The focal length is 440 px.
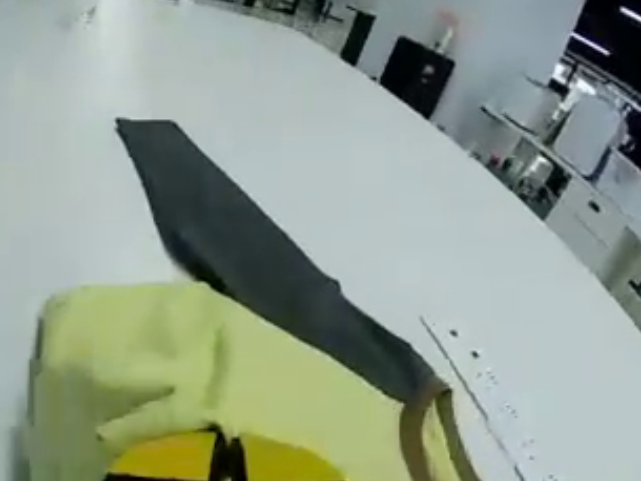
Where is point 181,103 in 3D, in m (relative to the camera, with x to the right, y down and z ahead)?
(-0.204, -0.208, 0.624)

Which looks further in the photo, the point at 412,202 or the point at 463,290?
the point at 412,202

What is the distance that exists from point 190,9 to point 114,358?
1460 millimetres

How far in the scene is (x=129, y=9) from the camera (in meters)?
1.079

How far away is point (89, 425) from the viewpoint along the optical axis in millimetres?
205

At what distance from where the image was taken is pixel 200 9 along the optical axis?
4.700ft

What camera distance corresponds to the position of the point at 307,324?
0.358 m

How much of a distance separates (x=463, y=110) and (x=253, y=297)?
8.721ft

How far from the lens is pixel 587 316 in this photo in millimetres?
638

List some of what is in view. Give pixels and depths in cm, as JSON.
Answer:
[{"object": "yellow cloth", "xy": [146, 356], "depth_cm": 26.1}, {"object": "grey sleeve", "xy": [251, 251], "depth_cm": 40.5}]

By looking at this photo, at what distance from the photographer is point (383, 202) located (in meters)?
0.619

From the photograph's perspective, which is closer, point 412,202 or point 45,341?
point 45,341

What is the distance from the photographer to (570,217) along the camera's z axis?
2017mm

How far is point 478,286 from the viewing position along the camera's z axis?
0.545m

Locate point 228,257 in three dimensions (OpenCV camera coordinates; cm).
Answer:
(-8.1, 1.5, 38.4)

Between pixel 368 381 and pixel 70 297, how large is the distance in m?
0.233

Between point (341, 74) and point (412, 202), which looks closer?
point (412, 202)

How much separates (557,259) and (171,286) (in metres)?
0.733
